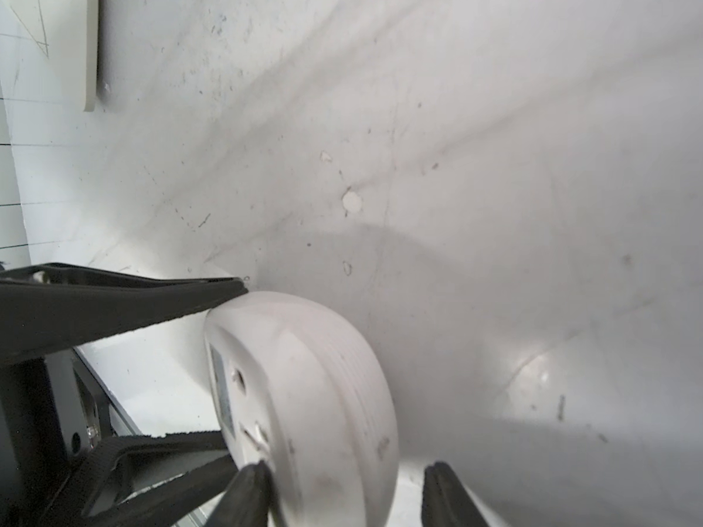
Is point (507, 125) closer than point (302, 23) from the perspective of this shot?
Yes

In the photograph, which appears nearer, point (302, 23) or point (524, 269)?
point (524, 269)

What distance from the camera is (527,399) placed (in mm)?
86

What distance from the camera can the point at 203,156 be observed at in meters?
0.162

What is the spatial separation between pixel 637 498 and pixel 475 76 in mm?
82

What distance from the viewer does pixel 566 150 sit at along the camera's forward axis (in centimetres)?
7.3

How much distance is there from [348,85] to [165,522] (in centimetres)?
12.8

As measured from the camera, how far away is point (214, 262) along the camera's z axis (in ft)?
0.554

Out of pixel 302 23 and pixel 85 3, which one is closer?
pixel 302 23

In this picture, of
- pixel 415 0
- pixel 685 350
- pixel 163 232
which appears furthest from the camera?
pixel 163 232

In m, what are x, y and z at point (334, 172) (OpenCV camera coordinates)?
(-0.005, -0.024, 0.112)

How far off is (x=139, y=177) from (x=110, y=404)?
225 millimetres

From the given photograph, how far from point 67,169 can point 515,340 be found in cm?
36.6

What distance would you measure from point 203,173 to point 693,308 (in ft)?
0.526

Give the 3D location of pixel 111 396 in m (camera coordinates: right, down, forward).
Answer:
(-0.205, 0.105, 0.334)

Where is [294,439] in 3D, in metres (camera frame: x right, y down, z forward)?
(-0.012, 0.034, 0.083)

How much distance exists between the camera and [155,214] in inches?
8.12

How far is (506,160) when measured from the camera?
3.15 inches

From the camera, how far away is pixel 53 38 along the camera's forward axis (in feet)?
0.904

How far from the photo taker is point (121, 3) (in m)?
0.196

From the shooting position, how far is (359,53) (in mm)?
100

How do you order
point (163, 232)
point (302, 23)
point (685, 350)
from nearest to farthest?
1. point (685, 350)
2. point (302, 23)
3. point (163, 232)

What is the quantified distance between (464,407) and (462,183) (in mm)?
50
